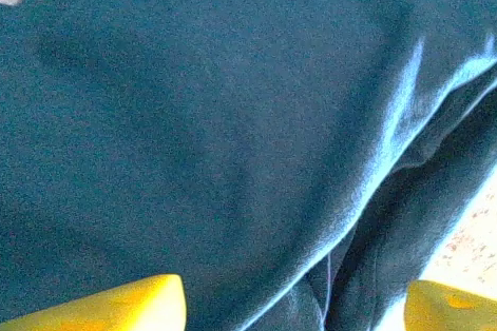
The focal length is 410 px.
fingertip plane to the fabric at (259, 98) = 0.067 meters
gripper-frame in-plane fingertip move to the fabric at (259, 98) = Left 0.013 meters and up 0.024 meters
